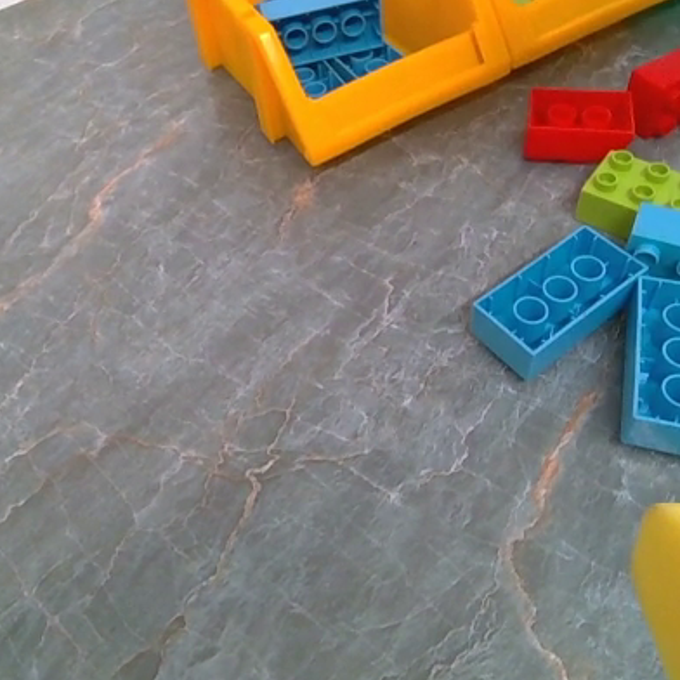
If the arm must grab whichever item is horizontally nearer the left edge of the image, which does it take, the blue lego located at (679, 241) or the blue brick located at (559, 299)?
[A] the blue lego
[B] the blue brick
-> [B]
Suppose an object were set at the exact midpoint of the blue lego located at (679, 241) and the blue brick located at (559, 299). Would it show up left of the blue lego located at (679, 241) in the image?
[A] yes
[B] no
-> [A]
